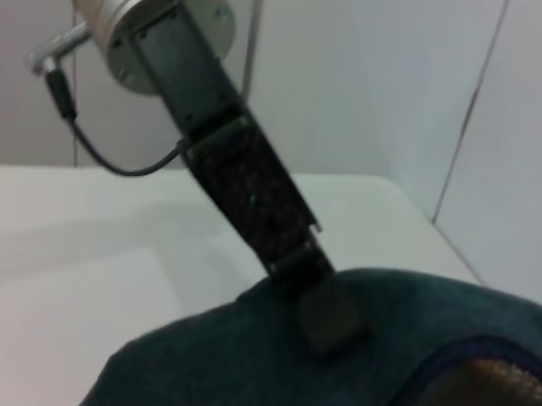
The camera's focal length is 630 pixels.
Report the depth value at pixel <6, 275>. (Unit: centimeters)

51.6 centimeters

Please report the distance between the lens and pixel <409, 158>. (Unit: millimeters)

719 millimeters

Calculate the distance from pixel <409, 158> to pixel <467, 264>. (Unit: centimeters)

14.3 centimeters

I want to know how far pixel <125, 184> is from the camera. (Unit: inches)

25.9 inches

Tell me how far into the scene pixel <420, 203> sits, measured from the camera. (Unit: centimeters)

71.0 centimeters

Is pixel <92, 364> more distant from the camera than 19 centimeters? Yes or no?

Yes

